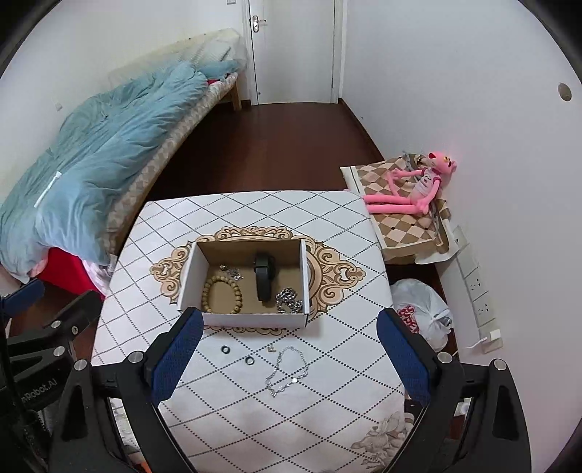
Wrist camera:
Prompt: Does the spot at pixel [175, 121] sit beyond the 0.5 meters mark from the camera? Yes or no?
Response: yes

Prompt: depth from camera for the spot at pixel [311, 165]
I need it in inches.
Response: 52.9 inches from the camera.

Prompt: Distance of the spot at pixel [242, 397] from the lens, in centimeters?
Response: The spot at pixel [242, 397] sits about 27.1 centimeters away.

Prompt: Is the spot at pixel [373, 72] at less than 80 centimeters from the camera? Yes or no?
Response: no

